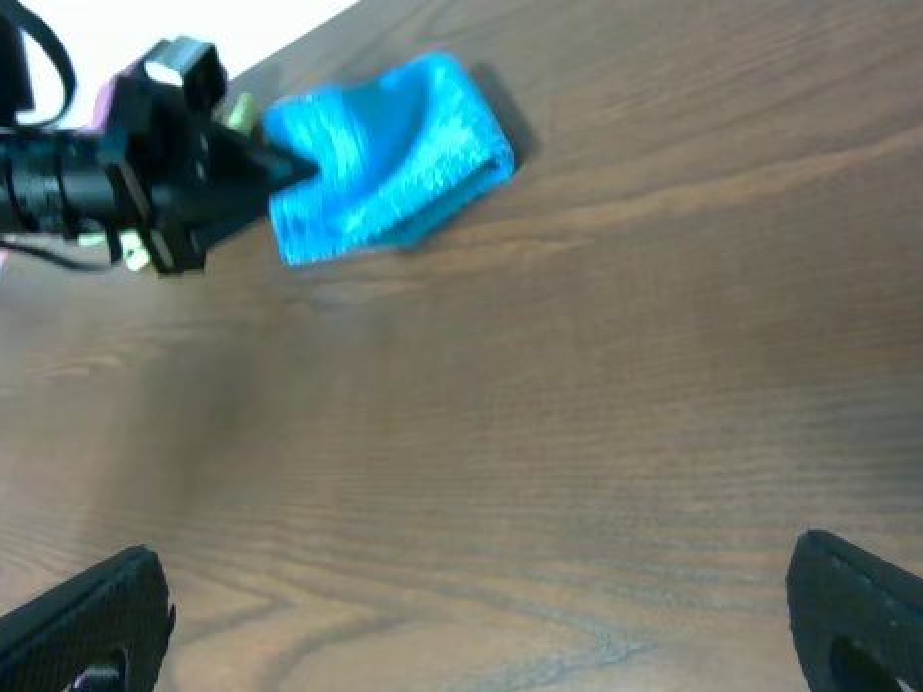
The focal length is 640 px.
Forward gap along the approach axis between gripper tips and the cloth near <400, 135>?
322mm
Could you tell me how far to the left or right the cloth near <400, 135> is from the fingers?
Left by 39mm
